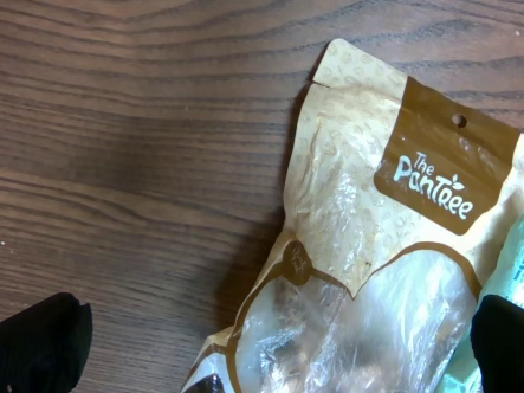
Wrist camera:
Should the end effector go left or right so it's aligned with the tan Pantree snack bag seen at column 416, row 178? Right
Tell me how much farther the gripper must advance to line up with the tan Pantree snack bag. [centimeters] About 9.4 centimeters
